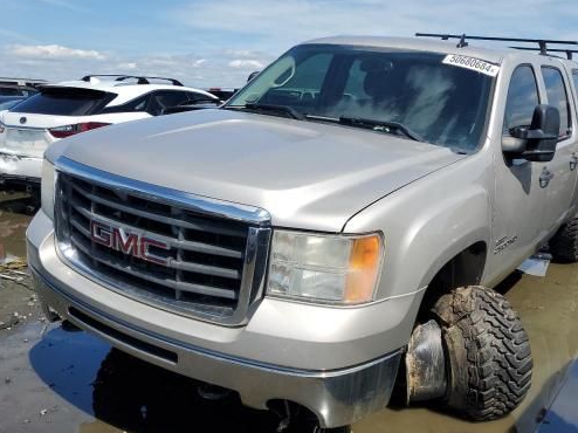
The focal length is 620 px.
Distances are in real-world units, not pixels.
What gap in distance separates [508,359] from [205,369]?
1562mm

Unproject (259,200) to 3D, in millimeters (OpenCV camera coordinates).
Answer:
(-117, -62, 2476)

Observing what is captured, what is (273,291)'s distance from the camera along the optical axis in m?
2.47

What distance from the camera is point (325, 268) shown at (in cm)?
243

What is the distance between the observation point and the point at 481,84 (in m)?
3.79

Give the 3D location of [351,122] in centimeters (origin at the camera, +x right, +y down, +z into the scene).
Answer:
(38, -56, 373)

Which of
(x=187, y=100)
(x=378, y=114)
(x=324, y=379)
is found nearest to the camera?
(x=324, y=379)

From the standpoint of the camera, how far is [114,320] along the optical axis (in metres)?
2.77

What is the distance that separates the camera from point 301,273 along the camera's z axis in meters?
2.45

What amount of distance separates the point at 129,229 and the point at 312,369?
3.39 ft

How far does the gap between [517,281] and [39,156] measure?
19.2ft

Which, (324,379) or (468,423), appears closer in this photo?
(324,379)

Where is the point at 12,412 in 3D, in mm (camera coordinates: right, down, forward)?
(-1460, 1037, 3316)

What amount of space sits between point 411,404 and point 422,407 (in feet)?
0.23

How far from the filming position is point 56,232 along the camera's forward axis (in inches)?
127

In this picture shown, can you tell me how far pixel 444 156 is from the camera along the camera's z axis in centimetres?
326

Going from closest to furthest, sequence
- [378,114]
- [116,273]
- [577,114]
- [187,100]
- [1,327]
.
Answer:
[116,273] < [378,114] < [1,327] < [577,114] < [187,100]

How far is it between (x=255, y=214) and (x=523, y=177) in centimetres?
221

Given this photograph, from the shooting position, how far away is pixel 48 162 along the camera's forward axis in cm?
341

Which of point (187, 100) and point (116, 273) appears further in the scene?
point (187, 100)

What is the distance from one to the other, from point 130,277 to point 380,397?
123 cm

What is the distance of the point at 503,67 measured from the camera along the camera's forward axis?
3.94m

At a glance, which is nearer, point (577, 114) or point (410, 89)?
point (410, 89)
